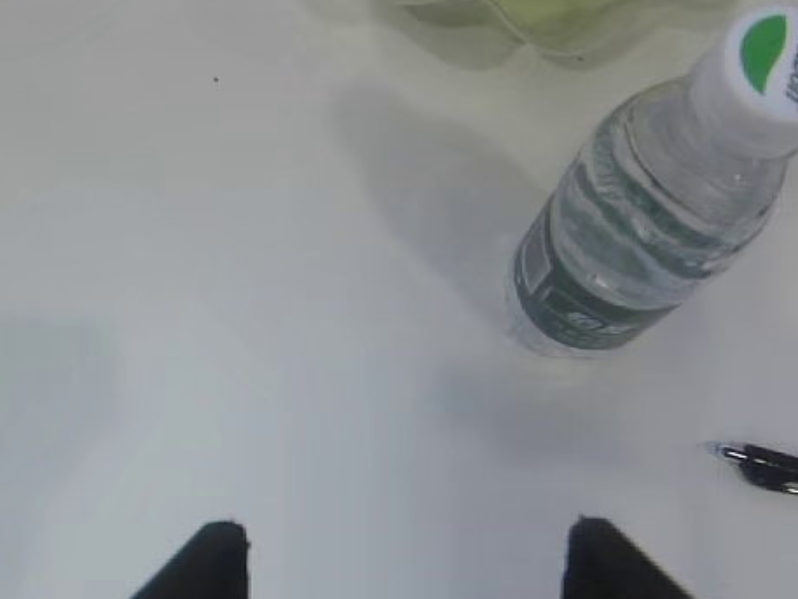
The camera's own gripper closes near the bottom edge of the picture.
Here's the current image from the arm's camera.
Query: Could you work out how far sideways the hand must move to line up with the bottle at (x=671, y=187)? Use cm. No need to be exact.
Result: 7 centimeters right, roughly.
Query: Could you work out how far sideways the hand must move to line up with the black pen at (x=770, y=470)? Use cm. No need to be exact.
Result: 15 centimeters right, roughly.
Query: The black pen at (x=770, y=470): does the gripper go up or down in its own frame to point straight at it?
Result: Shift down.
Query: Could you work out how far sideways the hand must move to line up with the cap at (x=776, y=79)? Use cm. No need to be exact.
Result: 8 centimeters right, roughly.
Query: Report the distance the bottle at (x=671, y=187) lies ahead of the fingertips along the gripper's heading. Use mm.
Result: Roughly 131 millimeters.
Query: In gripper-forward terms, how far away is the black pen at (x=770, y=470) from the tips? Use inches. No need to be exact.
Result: The black pen at (x=770, y=470): 8 inches.
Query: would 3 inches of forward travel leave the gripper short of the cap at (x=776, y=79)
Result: yep
